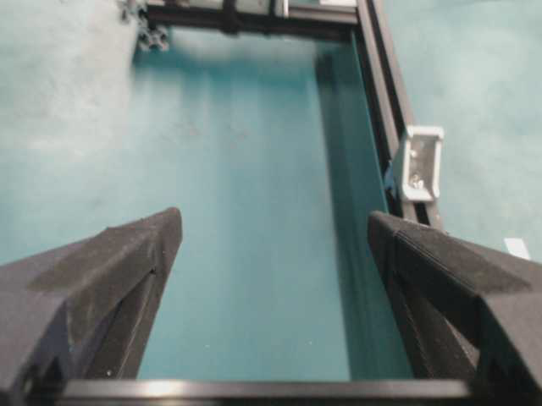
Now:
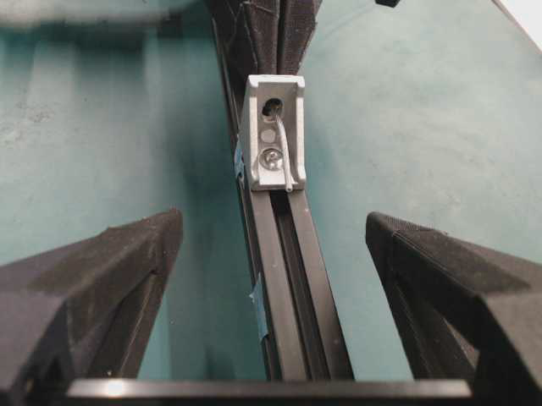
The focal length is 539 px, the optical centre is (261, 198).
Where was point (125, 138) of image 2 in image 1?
[301, 154]
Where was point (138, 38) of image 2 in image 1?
[302, 75]
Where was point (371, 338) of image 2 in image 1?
hidden
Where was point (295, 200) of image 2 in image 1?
[430, 209]
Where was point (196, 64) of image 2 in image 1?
[345, 98]
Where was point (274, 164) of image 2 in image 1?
[416, 184]
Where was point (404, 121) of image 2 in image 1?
[502, 151]
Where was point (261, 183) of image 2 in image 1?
[408, 197]
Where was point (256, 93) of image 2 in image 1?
[410, 139]
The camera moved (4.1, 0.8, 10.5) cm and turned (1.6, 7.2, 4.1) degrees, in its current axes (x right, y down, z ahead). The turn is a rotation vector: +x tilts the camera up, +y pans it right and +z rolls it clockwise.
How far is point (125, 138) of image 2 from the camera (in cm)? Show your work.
In image 1: (301, 154)
Lens distortion: small
Without the rotation = (301, 154) rotated by (-1.6, -7.2, -4.1) degrees = (231, 169)
Parallax in x = 231 - 125 = 106 px
Pixels from centre = 231 - 261 = -30 px
Depth = (focal length * move right - pixels from centre * move ahead) / parallax = (539 * 4.1 - (-30) * 10.5) / 106 = (2209.9 - (-315)) / 106 = 2524.9 / 106 = 23.8 cm
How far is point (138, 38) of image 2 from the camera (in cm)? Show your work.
In image 1: (302, 75)
Lens distortion: small
Without the rotation = (302, 75) rotated by (-1.6, -7.2, -4.1) degrees = (226, 91)
Parallax in x = 226 - 138 = 88 px
Pixels from centre = 226 - 261 = -35 px
Depth = (focal length * move right - pixels from centre * move ahead) / parallax = (539 * 4.1 - (-35) * 10.5) / 88 = (2209.9 - (-367.5)) / 88 = 2577.4 / 88 = 29.3 cm
